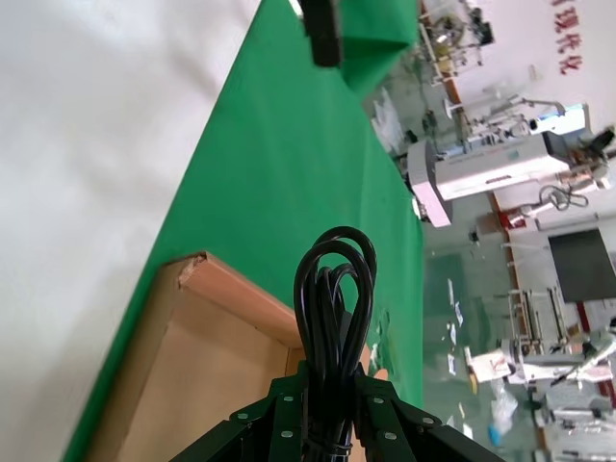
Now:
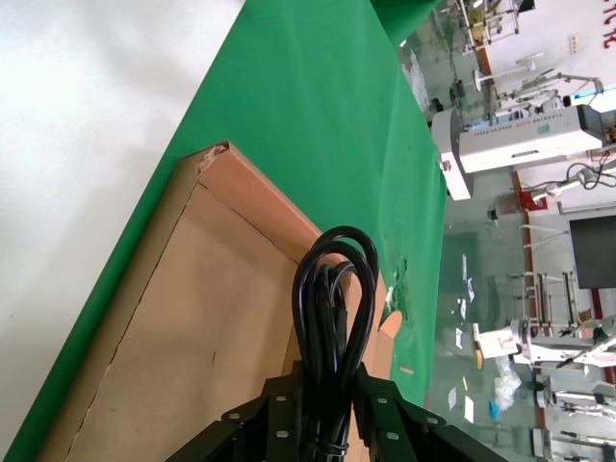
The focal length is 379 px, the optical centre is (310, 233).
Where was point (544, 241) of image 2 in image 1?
[526, 258]
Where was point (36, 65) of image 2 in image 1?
[21, 210]
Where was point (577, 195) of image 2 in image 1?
[552, 214]
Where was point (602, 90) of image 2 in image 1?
[563, 112]
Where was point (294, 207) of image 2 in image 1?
[273, 299]
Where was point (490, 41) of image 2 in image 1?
[456, 73]
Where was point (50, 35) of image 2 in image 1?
[35, 178]
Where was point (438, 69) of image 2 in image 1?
[409, 101]
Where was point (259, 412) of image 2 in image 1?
on the gripper
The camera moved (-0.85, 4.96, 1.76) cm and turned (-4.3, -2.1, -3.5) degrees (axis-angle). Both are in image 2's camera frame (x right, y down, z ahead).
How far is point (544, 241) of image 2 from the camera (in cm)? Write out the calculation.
Match in image 1: (526, 258)
Lens distortion: small
Corrected for the turn = (526, 258) rotated by (4.3, 2.1, 3.5) degrees = (543, 244)
Shift in y = 244 - 241 = 3 px, too small to triangulate
Depth by eye ~ 590.6 cm
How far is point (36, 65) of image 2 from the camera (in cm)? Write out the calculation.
Match in image 1: (21, 210)
Lens distortion: small
Corrected for the turn = (21, 210) rotated by (4.3, 2.1, 3.5) degrees = (43, 165)
Shift in y = 165 - 65 = 100 px
Pixels from centre = 165 - 233 = -68 px
Depth = (focal length * move down - pixels from centre * move ahead) / shift = (379 * 4.96 - (-68) * 1.76) / 100 = (1879.84 - (-119.68)) / 100 = 1999.52 / 100 = 20.0 cm
